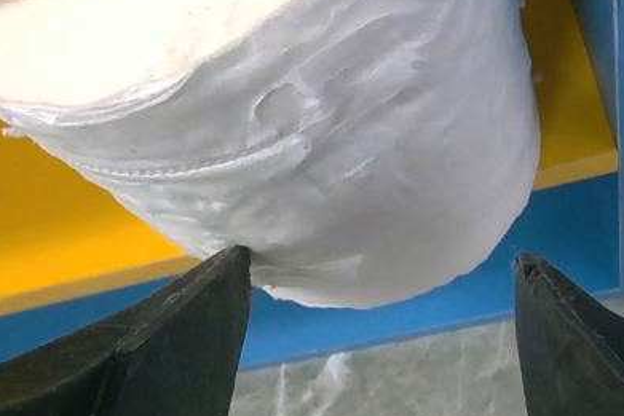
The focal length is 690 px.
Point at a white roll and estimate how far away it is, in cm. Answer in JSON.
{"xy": [267, 75], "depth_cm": 10.1}
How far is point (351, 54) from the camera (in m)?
0.106
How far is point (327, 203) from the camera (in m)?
0.129
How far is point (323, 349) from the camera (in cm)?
32.5
